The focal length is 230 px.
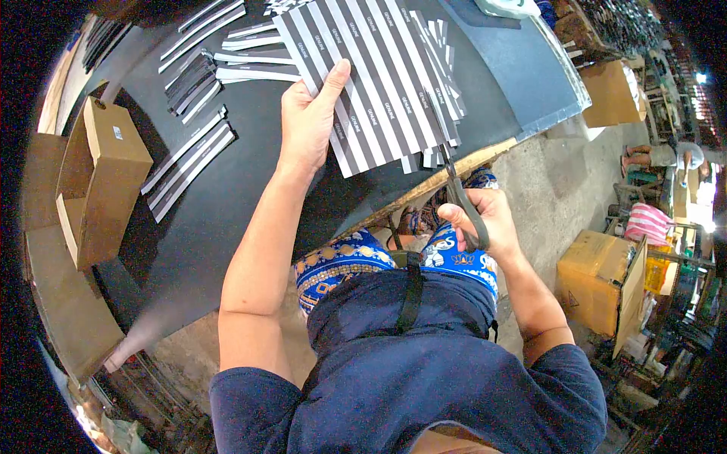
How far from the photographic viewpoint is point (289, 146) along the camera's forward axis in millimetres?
204

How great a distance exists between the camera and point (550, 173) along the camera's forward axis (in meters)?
1.22

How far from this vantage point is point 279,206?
21.8 centimetres

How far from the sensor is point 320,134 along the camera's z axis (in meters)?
0.20

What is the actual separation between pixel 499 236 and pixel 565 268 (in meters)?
1.62

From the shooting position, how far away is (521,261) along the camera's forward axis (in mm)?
244

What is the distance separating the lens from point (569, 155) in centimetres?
123.1

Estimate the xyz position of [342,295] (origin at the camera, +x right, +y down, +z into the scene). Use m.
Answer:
(-0.057, 0.119, 0.374)

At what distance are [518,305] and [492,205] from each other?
162 mm

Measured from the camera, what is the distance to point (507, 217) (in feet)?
0.78

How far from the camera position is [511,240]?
0.779 feet

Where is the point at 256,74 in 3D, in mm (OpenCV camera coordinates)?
(-172, -214, 248)

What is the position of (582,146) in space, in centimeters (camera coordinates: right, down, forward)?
(162.8, -61.5, 121.4)

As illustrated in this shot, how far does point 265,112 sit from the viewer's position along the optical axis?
0.26 meters
